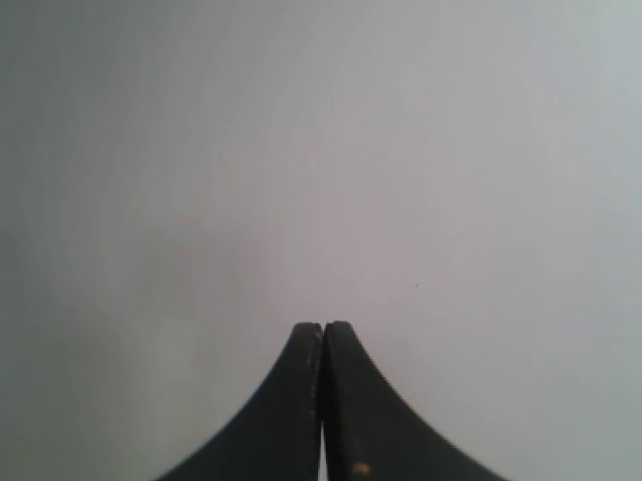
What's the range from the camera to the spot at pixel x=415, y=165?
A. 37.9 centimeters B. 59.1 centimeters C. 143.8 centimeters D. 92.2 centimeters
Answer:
A.
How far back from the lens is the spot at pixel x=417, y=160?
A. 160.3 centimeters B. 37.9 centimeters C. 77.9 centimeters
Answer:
B.
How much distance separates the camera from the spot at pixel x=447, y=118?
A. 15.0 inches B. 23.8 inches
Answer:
A.
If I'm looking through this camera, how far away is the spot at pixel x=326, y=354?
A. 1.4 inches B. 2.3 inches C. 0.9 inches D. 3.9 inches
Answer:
D.
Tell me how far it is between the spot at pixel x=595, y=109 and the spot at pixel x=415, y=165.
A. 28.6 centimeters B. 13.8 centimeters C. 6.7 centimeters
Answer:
B.
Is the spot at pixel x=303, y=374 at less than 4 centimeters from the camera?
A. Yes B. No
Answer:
B.
